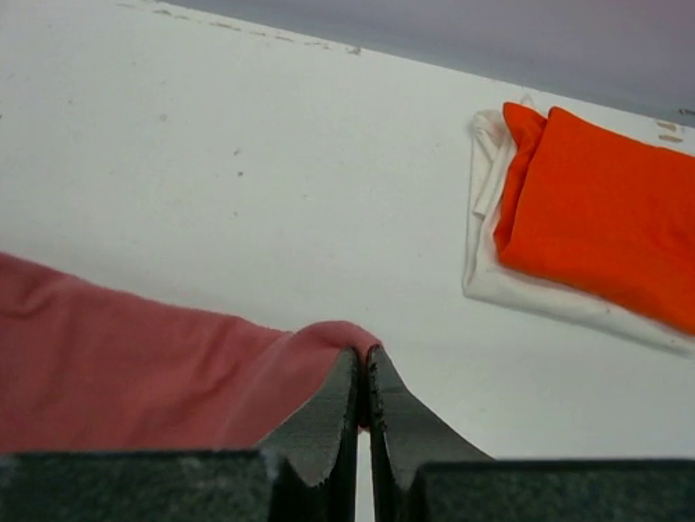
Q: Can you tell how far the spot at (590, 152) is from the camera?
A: 56.6cm
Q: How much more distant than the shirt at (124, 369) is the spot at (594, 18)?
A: 19.0cm
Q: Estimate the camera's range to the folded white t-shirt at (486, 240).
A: 55.1cm
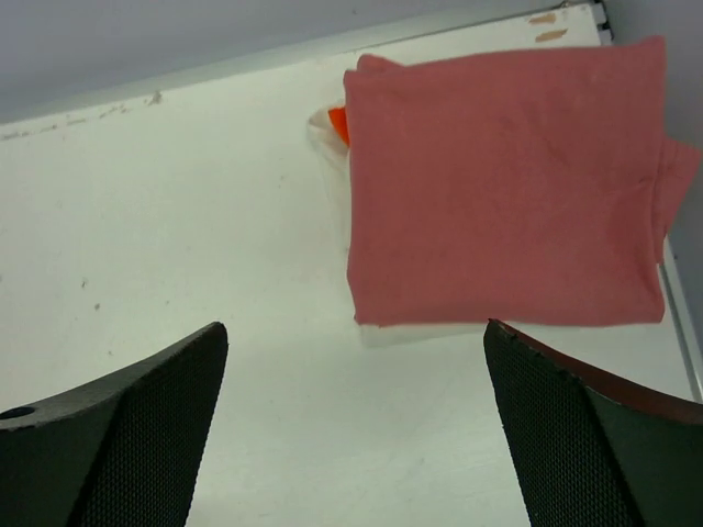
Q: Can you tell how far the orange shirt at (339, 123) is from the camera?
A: 36.8cm
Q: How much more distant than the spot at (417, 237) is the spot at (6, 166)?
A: 9.6cm
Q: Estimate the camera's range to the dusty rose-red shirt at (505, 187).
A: 34.0cm
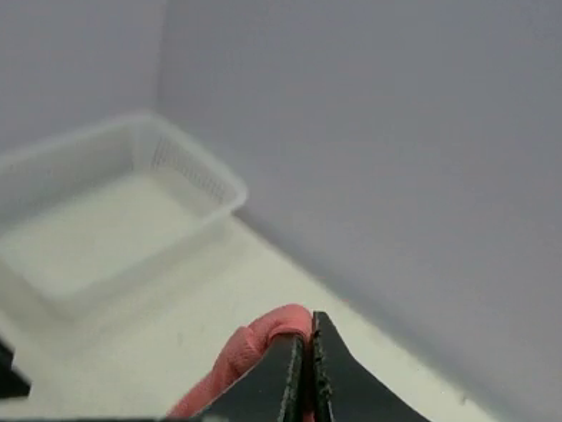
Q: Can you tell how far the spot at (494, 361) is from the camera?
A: 76.9cm
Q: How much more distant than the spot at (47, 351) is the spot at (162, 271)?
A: 14.3cm
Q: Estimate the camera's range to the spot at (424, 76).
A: 67.2cm
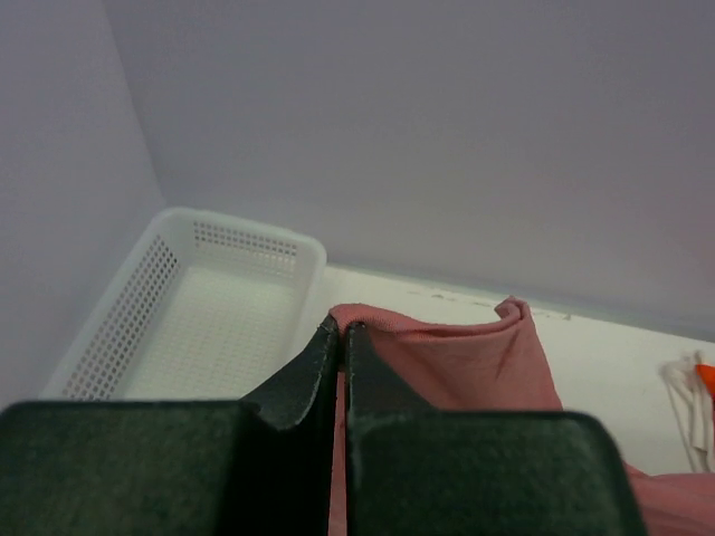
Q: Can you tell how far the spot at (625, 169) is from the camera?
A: 53.6cm
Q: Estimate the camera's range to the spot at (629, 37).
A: 41.5cm
